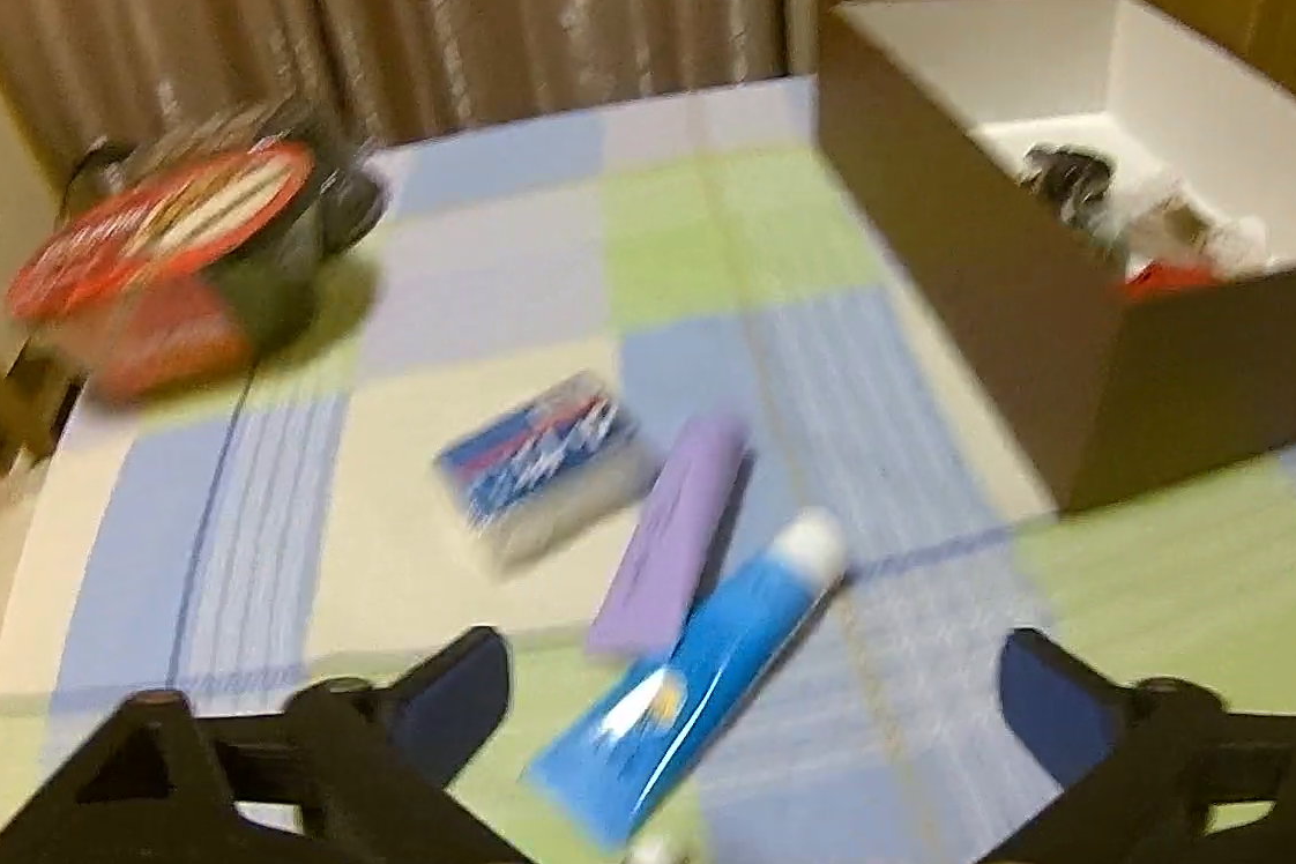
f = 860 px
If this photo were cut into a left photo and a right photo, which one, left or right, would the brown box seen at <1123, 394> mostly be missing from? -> Left
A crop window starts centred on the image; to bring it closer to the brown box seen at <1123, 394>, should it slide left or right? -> Right
